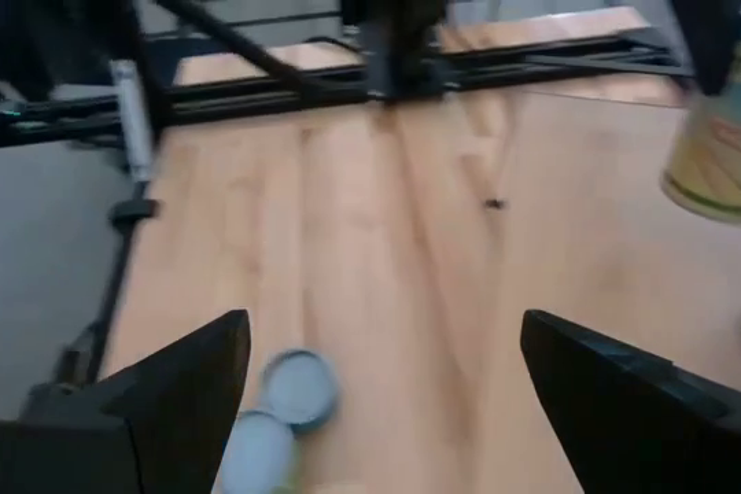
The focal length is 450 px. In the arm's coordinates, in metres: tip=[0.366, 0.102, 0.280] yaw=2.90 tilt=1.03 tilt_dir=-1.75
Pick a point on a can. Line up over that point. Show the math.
Can: pixel (727, 179)
Where the gripper would land: below the picture
Error right in the picture ≈ 0.168 m
Error up in the picture ≈ 0.109 m
Picture right, in the arm's axes = (cos(yaw), sin(yaw)) = (cos(2.90), sin(2.90)) = (-0.971, 0.239)
Picture up, in the arm's axes = (-sin(yaw), cos(yaw)) = (-0.239, -0.971)
Move = error right × picture right + error up × picture up = 0.168 × (-0.971, 0.239) + 0.109 × (-0.239, -0.971) = (-0.189, -0.066) m
Goal = tip + move = (0.366, 0.102) + (-0.189, -0.066) = (0.177, 0.036) m
Length of the move = √((-0.189)² + (-0.066)²) = 0.200 m
Lined up to begin with (within 0.02 m)? 0.200 ≥ 0.02, so no
